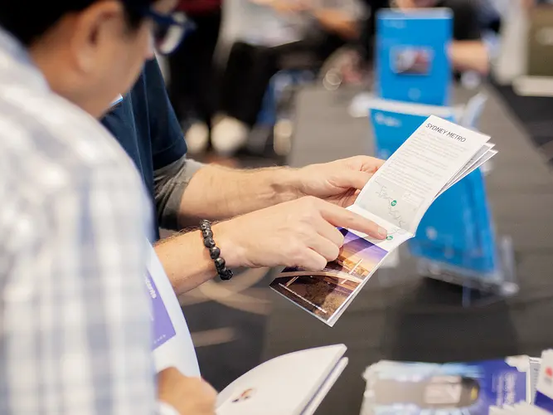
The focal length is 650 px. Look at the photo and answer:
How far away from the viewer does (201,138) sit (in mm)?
4411

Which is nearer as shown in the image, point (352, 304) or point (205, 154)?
point (352, 304)

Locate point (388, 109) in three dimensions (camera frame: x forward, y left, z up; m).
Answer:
(1.31, -0.23, 0.20)

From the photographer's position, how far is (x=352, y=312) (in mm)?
1194

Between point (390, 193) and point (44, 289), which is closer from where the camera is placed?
point (44, 289)

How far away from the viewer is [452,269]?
131 centimetres

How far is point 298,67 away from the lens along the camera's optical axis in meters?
4.29

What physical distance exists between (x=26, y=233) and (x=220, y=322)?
6.34 ft

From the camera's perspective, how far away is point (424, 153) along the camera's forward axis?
938 millimetres

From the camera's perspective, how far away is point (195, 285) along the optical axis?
965 millimetres

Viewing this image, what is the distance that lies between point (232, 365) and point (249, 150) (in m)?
2.27

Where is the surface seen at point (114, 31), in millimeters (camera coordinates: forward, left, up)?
(525, 129, 140)

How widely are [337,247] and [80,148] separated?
1.61ft

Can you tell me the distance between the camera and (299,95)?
111 inches

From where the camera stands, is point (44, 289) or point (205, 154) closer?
point (44, 289)

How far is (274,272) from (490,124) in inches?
37.7

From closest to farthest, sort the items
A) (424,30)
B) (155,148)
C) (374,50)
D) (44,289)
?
(44,289)
(155,148)
(424,30)
(374,50)

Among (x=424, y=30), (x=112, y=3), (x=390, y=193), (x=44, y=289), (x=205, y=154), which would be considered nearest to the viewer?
(x=44, y=289)

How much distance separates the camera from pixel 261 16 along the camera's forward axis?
14.7 ft

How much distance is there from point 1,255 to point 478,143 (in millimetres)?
681

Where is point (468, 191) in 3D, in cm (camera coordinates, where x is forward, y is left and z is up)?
(125, -37, 3)

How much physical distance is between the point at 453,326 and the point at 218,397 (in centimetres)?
50

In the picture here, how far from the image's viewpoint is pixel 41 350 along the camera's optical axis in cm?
43
